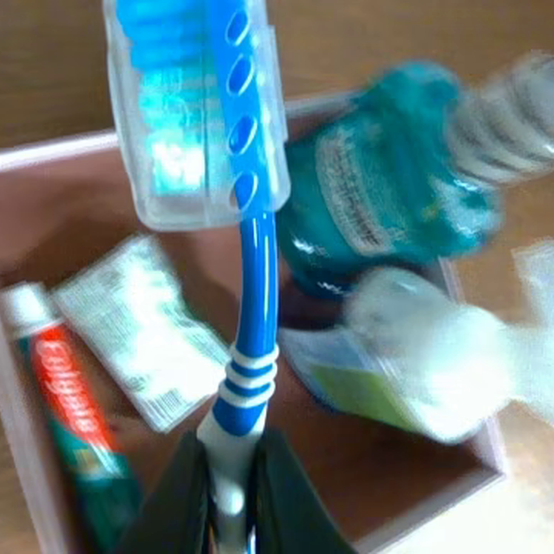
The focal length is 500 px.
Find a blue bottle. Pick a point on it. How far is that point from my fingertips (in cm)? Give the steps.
Where the fingertips would meet: at (232, 454), depth ~ 9.5 cm
Blue bottle: at (400, 168), depth ~ 18.9 cm
Forward = object depth - fingertip depth = 18.9 - 9.5 = 9.4 cm
Right of the fingertips ~ 6.3 cm
Down from the fingertips ~ -7.5 cm
Total distance = sqrt(forward**2 + right**2 + down**2) = sqrt(9.4**2 + 6.3**2 + (-7.5)**2) = 13.6 cm
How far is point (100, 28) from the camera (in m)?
0.279
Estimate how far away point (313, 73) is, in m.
0.324
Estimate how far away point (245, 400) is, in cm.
8.6
